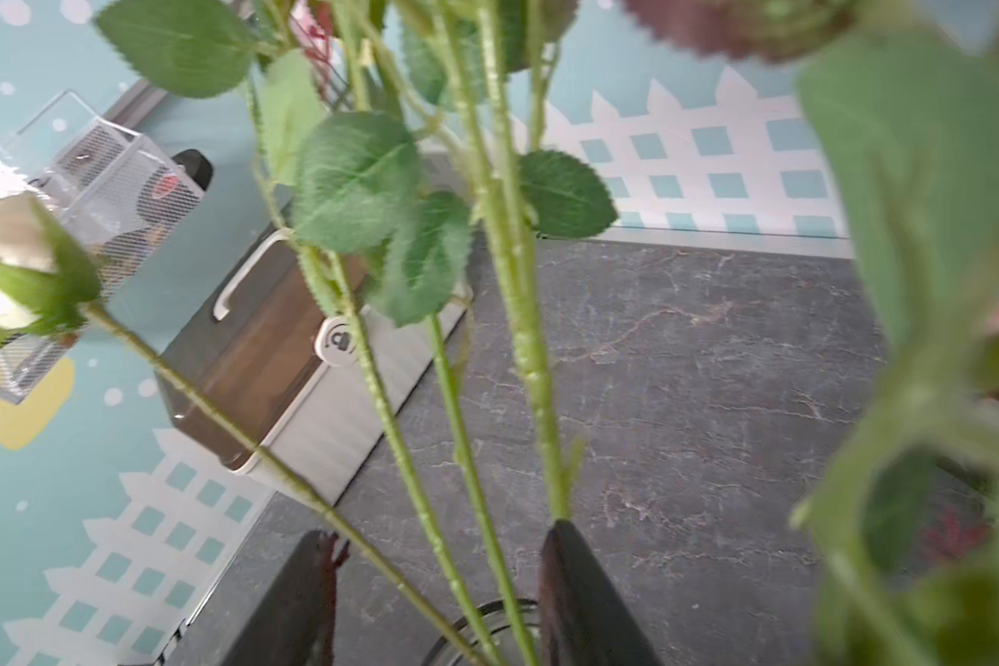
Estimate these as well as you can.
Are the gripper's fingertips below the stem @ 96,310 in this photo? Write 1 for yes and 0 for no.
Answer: 1.
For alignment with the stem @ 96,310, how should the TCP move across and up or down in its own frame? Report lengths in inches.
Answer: 5.5 inches left, 0.8 inches down.
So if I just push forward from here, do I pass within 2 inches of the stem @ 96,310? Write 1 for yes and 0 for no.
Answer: 0
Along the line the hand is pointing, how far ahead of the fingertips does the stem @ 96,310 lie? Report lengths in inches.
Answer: ~4.8 inches.
